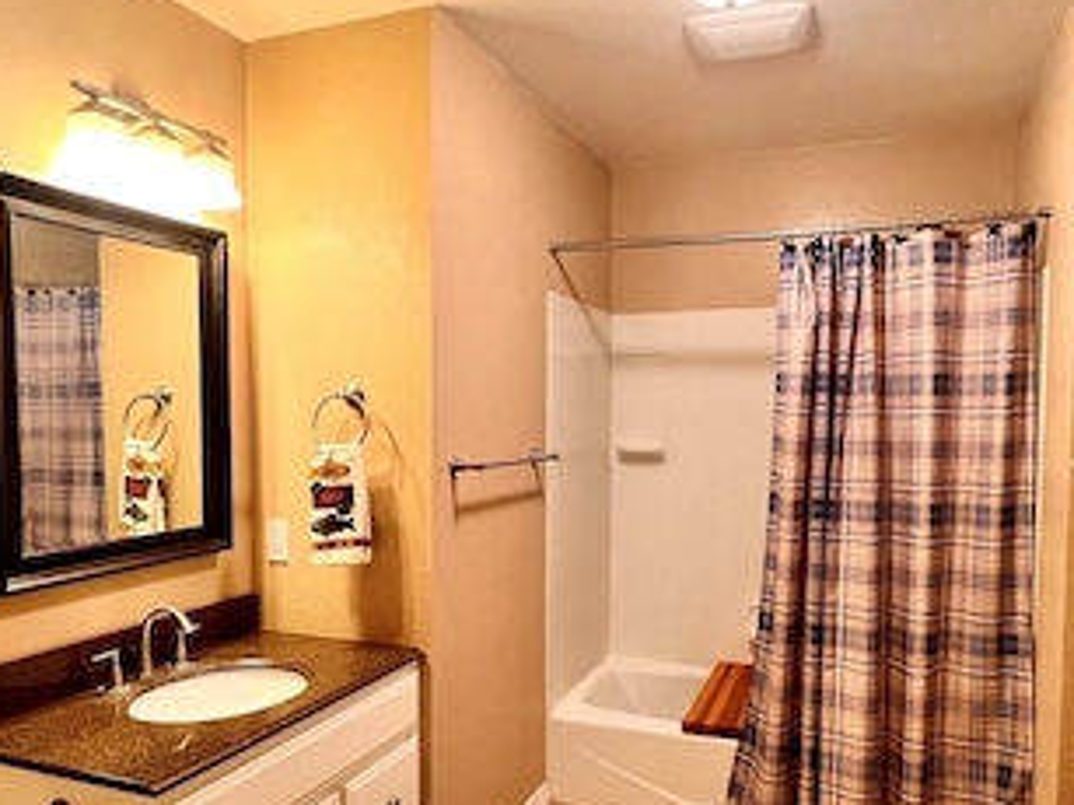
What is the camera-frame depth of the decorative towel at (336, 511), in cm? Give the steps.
Opposite edges: (337, 442), (341, 565)
Actual size across the line of sight ≈ 31.8 cm
Size in the image = √((341 - 337)² + (565 - 442)²) = 123 px
Focal length ≈ 850 px
Distance from the camera = focal length × actual size / size in the image = 850 × 31.8 / 123 = 219.8 cm
